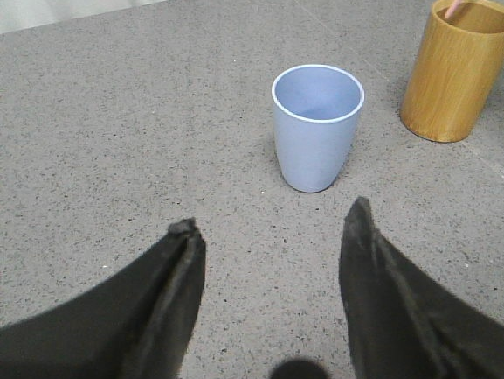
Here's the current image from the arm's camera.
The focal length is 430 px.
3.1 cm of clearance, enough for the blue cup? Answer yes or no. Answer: no
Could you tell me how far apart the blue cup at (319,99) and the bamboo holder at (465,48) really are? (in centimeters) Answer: 14.0
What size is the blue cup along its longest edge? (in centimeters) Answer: 11.8
